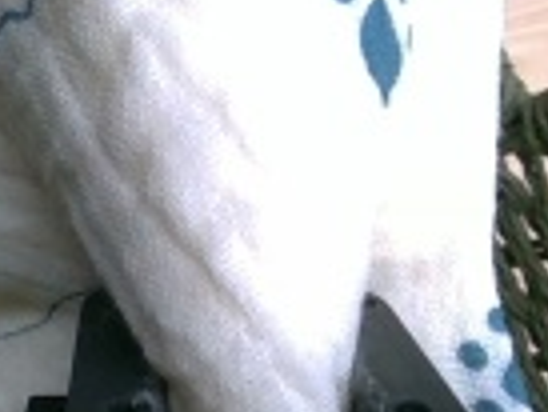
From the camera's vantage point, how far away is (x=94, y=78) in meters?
0.074

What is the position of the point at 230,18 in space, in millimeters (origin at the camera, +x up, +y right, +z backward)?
(15, -4, -74)

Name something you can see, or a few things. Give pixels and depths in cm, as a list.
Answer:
- cloth (186,118): 7.4 cm

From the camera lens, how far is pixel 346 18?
3.22 inches

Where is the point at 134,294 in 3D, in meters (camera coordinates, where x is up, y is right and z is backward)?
(-0.008, -0.013, -0.078)

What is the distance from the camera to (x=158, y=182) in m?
0.074

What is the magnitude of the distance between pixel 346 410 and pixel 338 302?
10 mm

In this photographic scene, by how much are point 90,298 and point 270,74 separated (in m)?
0.034

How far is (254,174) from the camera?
0.075m

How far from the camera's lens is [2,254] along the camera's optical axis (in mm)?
92

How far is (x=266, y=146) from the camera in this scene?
76 mm

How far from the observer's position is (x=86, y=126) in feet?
0.246

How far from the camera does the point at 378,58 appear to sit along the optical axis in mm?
85
